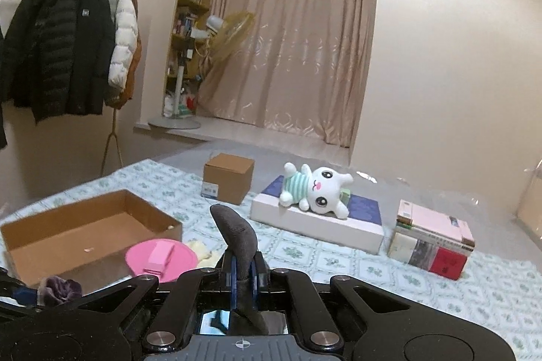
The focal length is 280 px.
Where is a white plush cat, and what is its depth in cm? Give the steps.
Position in the image: (316, 191)
Endpoints: (282, 184), (340, 194)
Size in the image = sqrt((340 - 282)**2 + (194 - 184)**2) = 59 px
Physical size ~ 15.1 cm
Distance = focal length * physical size / size in the image = 280 * 15.1 / 59 = 71.7 cm
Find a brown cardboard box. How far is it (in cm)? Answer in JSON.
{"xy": [227, 174], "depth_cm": 79.4}
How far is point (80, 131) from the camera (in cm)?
154.2
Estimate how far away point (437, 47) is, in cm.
107.6
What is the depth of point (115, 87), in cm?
115.7
